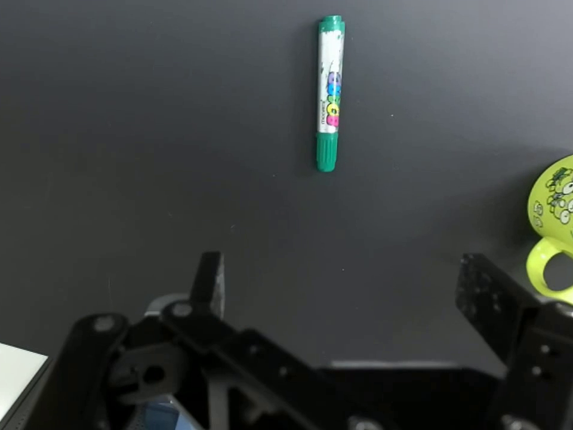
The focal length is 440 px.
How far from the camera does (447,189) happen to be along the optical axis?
1.291ft

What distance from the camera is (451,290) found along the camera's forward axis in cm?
42.8

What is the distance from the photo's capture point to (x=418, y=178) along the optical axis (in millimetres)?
389

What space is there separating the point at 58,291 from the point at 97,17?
0.841 feet

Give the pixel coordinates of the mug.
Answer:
(572, 206)

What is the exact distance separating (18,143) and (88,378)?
13.96 inches

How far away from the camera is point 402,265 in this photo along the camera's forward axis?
417 millimetres

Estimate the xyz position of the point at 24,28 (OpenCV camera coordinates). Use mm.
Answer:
(-209, -149, 338)

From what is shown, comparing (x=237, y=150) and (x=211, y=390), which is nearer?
(x=211, y=390)

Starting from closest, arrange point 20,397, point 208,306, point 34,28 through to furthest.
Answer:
point 208,306, point 34,28, point 20,397

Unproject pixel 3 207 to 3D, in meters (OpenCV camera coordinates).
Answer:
(-0.259, -0.007, 0.388)

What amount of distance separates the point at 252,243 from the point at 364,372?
1.037 ft

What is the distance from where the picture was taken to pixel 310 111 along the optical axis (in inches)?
14.46

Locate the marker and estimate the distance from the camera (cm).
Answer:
(330, 89), 34.0 cm

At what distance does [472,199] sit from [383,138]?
0.099 metres

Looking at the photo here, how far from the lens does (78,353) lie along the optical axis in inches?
3.72

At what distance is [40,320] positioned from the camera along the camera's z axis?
42.8 cm

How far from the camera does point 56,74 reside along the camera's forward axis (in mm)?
351
